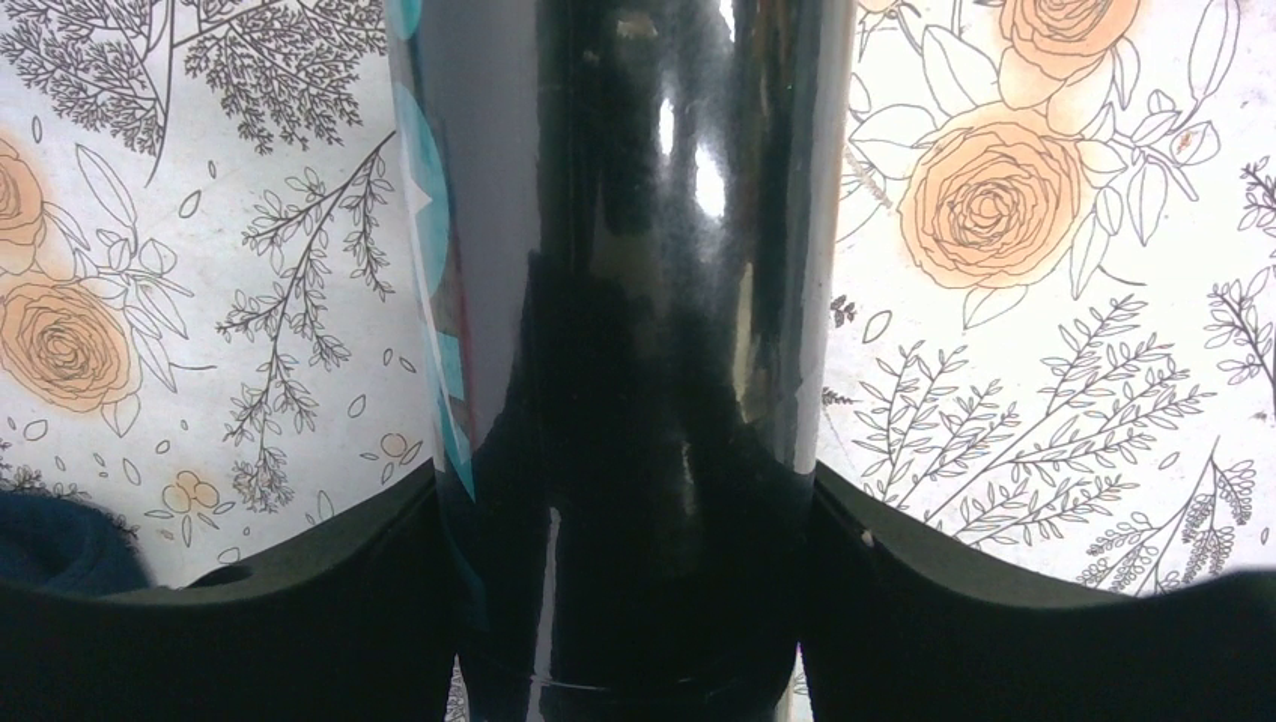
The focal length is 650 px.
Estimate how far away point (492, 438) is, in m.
0.082
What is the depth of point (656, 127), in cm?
6.7
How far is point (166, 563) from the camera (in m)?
0.197
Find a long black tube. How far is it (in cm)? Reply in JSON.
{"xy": [622, 124], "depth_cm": 6.6}
